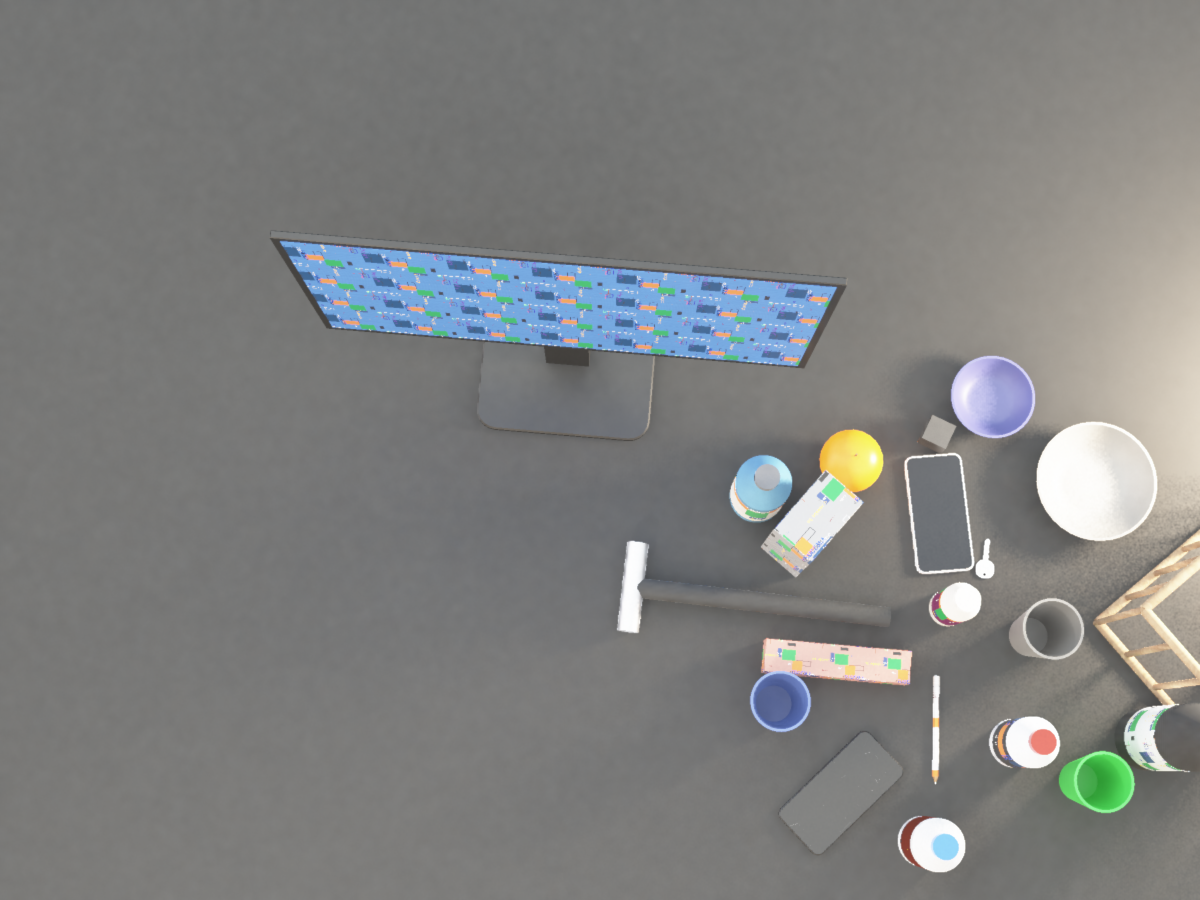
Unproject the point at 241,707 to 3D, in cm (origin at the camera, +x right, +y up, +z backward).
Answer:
(-44.2, -31.7, -207.0)

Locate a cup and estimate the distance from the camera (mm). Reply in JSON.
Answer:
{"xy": [1098, 781], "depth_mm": 2046}

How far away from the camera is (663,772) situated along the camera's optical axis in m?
2.055

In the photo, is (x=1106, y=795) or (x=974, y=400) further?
(x=974, y=400)

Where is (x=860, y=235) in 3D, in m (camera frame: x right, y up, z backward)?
(0.338, 0.279, -2.181)

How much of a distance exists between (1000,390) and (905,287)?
179mm

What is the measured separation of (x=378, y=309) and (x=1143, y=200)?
1.014m

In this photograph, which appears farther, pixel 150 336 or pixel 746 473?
pixel 150 336

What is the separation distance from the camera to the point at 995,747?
2.032 m

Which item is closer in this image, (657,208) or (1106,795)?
(1106,795)

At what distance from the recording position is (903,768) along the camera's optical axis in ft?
6.746

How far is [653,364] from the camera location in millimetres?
2140

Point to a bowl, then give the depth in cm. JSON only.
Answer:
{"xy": [1096, 481], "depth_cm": 211.7}

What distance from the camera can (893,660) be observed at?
6.706 feet

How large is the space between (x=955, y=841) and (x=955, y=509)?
0.423 meters

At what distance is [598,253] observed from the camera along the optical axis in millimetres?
2177

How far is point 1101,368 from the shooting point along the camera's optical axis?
7.048 ft

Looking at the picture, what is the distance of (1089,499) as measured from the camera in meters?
2.113

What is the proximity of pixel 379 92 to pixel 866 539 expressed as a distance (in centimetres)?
86.3
